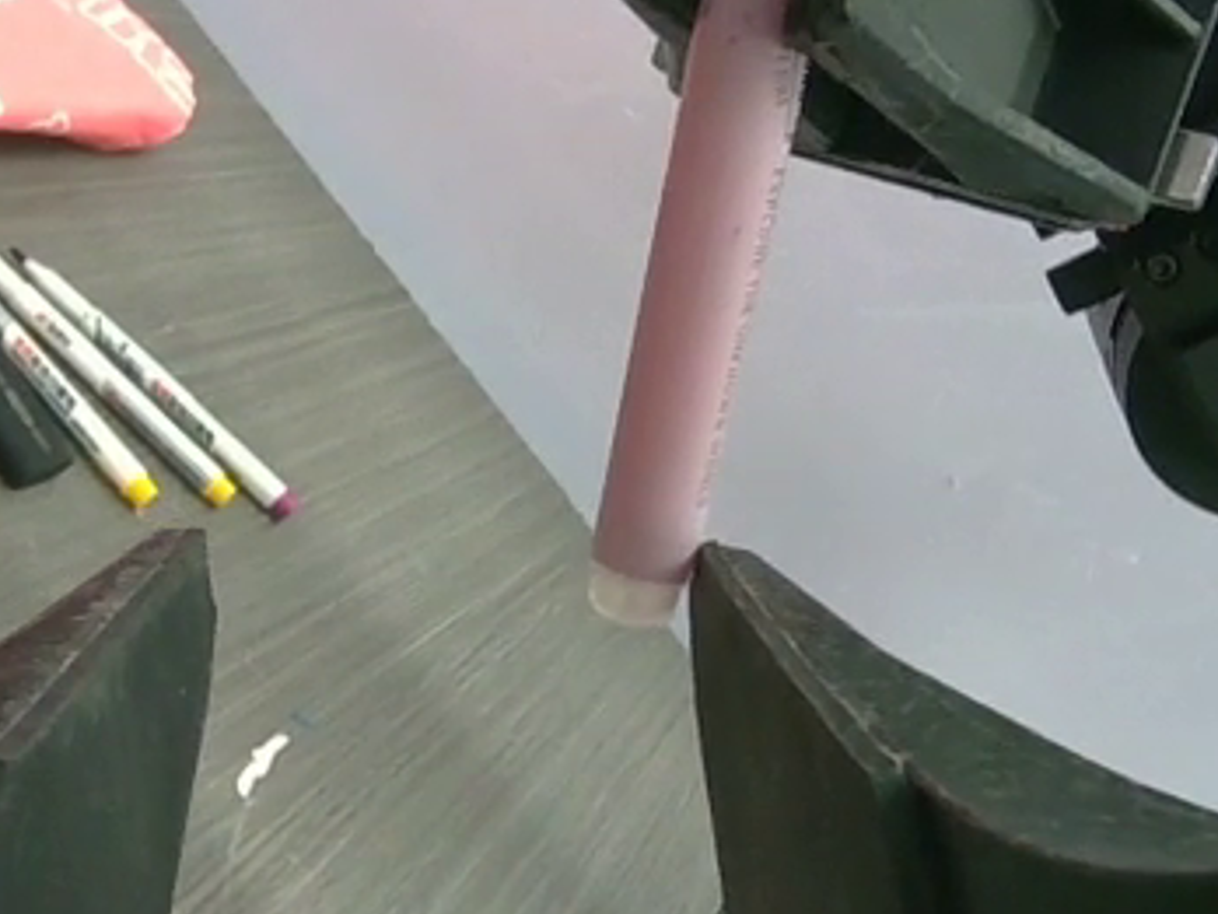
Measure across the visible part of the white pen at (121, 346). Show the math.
True size ~ 12.8 cm
Endpoints: (28, 255), (288, 510)
Apparent size = sqrt((288 - 28)**2 + (510 - 255)**2) = 364 px
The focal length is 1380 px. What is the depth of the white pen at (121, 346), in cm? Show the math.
Distance = focal length * true size / apparent size = 1380 * 12.8 / 364 = 48.5 cm
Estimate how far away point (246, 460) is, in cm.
49.1
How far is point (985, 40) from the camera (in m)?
0.146
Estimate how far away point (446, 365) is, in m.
0.663
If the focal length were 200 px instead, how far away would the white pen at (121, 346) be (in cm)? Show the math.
Distance = focal length * true size / apparent size = 200 * 12.8 / 364 = 7.0 cm
